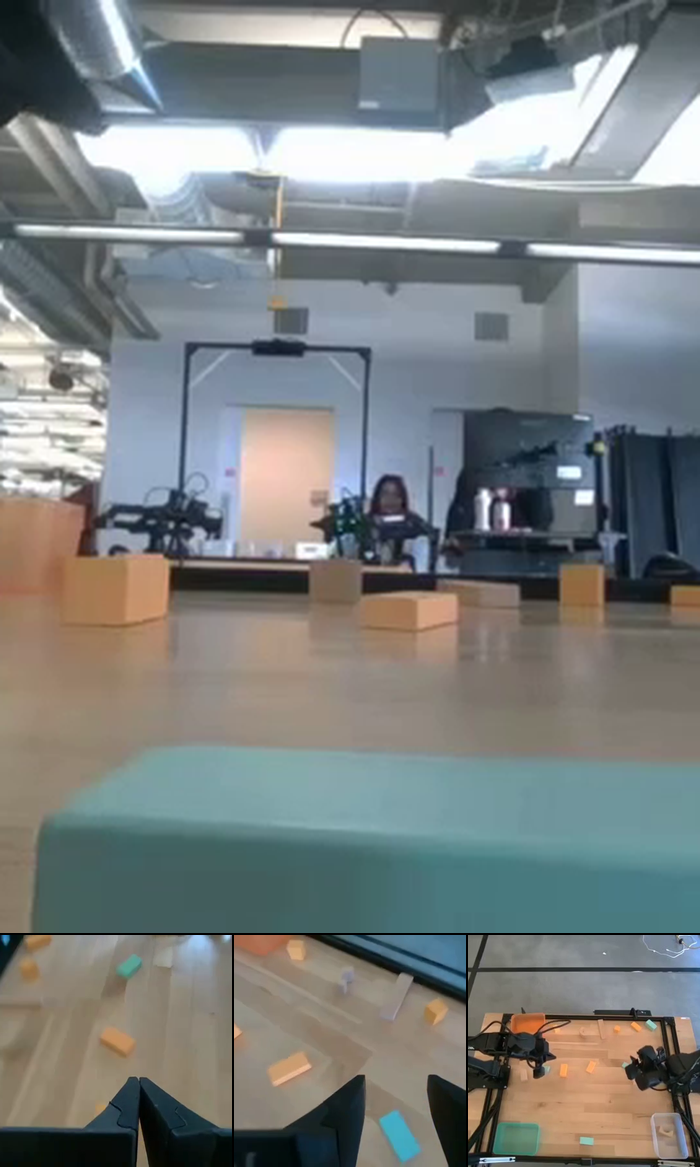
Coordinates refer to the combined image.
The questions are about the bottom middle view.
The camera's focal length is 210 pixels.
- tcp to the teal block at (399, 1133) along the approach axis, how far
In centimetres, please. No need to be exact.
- 13 centimeters
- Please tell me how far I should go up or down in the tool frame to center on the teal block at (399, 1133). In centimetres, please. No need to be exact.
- down by 14 centimeters
